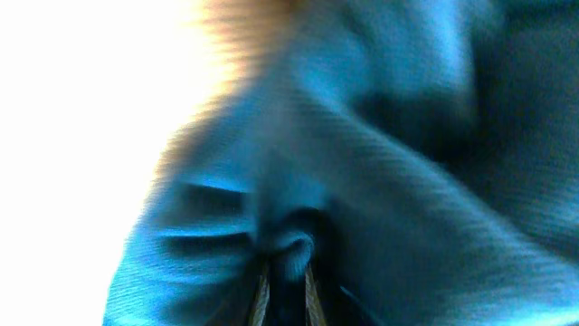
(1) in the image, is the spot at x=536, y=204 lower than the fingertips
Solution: No.
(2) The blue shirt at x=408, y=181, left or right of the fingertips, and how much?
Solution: Something like 33 millimetres to the right.
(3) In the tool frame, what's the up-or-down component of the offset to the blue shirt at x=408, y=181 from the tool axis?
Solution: Just 33 millimetres up.
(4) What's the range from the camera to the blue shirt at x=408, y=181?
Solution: 79 millimetres from the camera.
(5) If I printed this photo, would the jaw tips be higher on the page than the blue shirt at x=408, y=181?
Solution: No.
